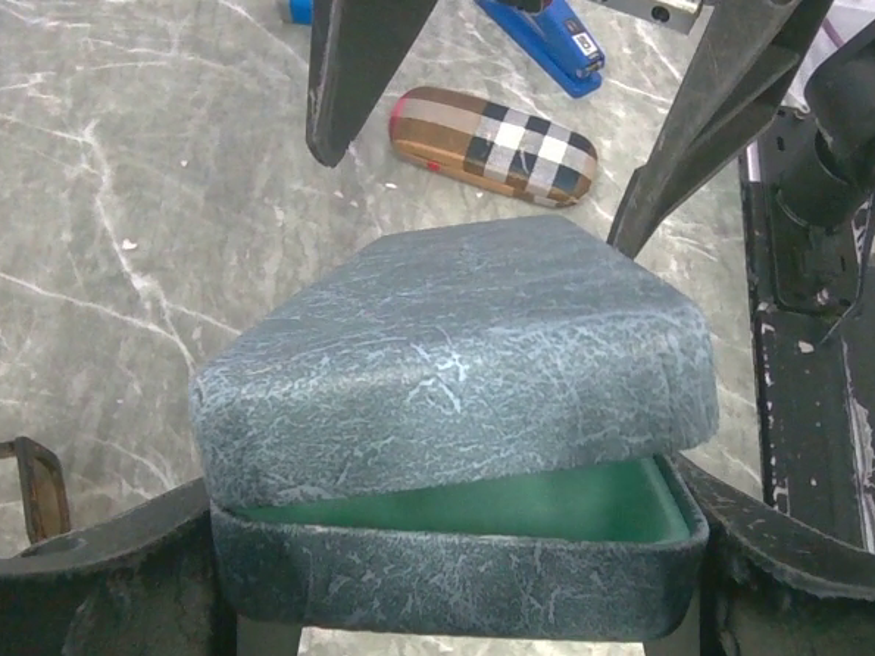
The estimated depth of the plaid case located at (477, 140) from the camera is 464 mm.
In reality, the plaid case located at (477, 140) is 62 mm wide.
Measured end to end, the plaid case located at (477, 140) is approximately 155 mm.
